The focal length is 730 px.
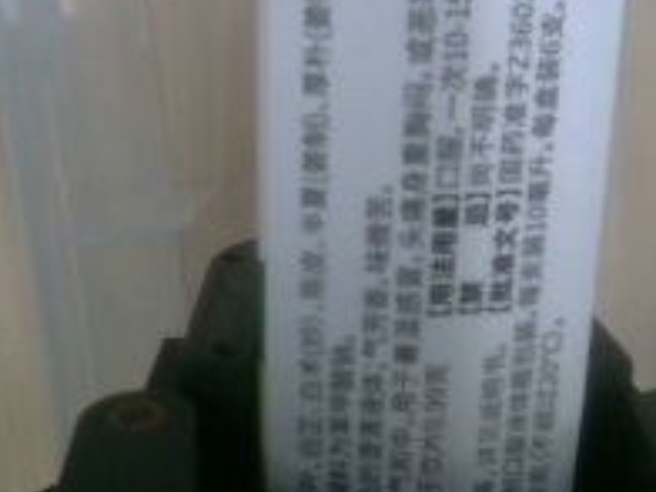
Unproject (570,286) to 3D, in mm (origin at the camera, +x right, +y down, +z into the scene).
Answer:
(22, 4, 68)

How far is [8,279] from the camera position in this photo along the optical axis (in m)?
0.208

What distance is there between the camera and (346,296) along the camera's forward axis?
6.5 centimetres

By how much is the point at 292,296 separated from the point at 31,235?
0.163 m

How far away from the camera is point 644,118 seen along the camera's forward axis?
21.7 cm

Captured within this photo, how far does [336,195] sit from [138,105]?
15.4cm

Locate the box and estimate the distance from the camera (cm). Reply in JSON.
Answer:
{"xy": [450, 182], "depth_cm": 6.2}

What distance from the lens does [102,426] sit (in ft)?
0.230

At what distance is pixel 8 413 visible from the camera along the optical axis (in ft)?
0.707

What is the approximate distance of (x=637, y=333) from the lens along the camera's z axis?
0.230 m

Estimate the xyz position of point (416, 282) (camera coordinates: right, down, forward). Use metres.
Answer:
(0.008, 0.003, 0.064)

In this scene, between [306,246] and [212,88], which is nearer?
[306,246]

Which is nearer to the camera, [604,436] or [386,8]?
[386,8]

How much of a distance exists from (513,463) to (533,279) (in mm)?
19

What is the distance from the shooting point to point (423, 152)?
61 millimetres

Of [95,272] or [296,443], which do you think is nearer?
[296,443]

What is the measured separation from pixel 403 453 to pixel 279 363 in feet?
0.048

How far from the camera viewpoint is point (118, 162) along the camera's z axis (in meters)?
0.205
